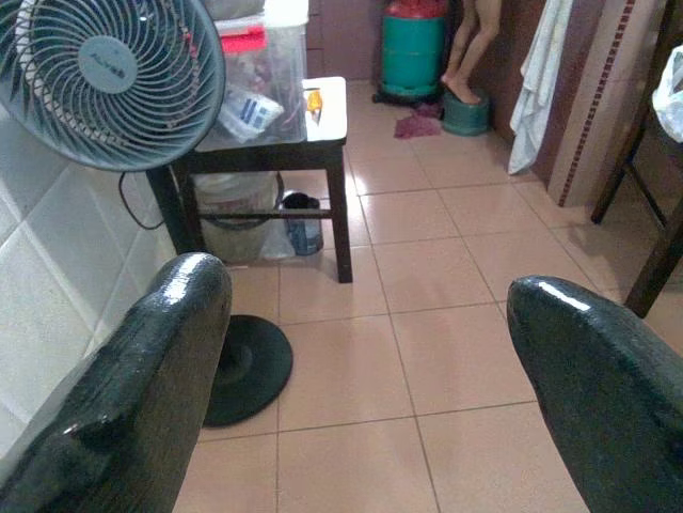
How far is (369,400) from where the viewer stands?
89.8 cm

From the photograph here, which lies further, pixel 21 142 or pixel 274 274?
pixel 274 274

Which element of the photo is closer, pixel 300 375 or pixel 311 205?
pixel 300 375

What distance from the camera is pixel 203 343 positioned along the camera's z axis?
8.3 centimetres

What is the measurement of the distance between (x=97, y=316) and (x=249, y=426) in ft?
1.154

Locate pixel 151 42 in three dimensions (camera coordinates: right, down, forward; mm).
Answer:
(-220, -240, 489)

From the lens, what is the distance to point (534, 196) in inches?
56.25

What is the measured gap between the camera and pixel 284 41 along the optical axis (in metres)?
0.754

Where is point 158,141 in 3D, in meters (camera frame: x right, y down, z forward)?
(-0.231, -0.140, 0.536)

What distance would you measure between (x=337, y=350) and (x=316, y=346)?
50 millimetres

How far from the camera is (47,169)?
25.37 inches

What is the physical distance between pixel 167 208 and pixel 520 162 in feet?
4.020

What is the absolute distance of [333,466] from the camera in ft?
2.641

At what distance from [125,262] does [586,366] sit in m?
0.918

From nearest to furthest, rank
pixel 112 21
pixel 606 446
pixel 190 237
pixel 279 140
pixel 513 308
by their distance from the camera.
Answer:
pixel 606 446
pixel 513 308
pixel 112 21
pixel 190 237
pixel 279 140

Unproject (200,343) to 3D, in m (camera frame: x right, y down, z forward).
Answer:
(-0.027, 0.016, 0.080)

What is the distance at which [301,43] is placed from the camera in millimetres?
774

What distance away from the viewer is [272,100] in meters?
0.837

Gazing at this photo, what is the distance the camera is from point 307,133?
0.912 metres

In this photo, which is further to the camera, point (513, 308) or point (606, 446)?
point (513, 308)

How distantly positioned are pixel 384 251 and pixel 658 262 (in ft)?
2.108

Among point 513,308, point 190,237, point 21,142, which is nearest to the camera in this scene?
point 513,308

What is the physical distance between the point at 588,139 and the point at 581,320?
137.6cm
